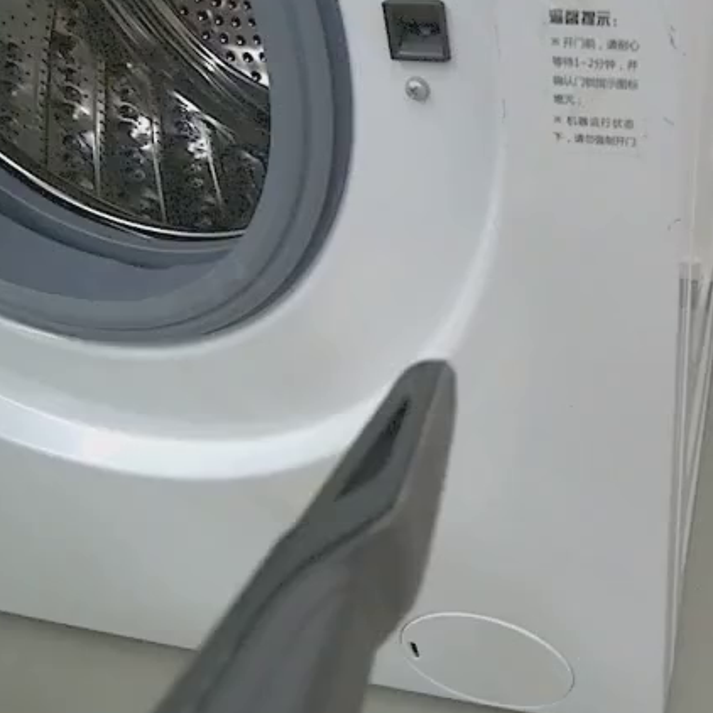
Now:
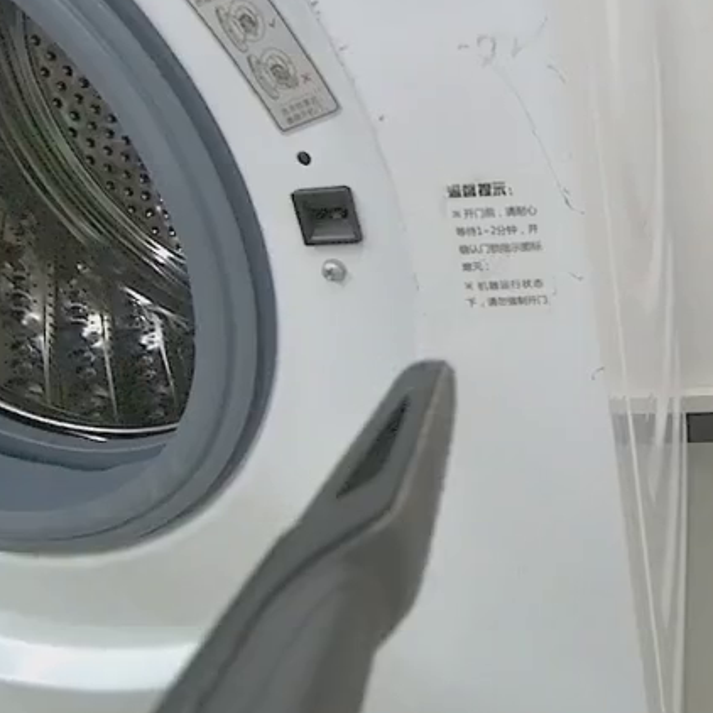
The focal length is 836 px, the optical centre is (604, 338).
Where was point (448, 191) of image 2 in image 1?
[550, 16]
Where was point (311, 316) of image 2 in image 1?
[389, 134]
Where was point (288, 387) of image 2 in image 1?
[355, 205]
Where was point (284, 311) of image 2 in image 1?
[361, 126]
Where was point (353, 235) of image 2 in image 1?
[442, 54]
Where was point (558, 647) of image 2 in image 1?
[593, 484]
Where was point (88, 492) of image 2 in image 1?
[150, 289]
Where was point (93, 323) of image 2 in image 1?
[142, 125]
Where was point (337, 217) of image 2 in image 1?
[426, 32]
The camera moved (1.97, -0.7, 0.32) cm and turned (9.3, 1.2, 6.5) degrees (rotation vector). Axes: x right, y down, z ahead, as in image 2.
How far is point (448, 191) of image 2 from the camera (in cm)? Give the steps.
Same point in image 1: (550, 16)
Lens distortion: small
Without the rotation = (550, 16) rotated by (-9.3, -1.2, -6.5) degrees = (508, 172)
Disparity in x = 508 − 448 = 60 px
Pixels from centre = 508 − 604 = -96 px
Depth = (focal length × move right − pixels from centre × move ahead) / disparity = (836 × 1.97 − (-96) × 0.32) / 60 = (1646.92 − (-30.72)) / 60 = 1677.64 / 60 = 28.0 cm
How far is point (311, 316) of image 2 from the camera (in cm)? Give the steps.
Same point in image 1: (389, 134)
Lens distortion: small
Without the rotation = (389, 134) rotated by (-9.3, -1.2, -6.5) degrees = (362, 298)
Disparity in x = 362 − 311 = 51 px
Pixels from centre = 362 − 604 = -242 px
Depth = (focal length × move right − pixels from centre × move ahead) / disparity = (836 × 1.97 − (-242) × 0.32) / 51 = (1646.92 − (-77.44)) / 51 = 1724.36 / 51 = 33.8 cm
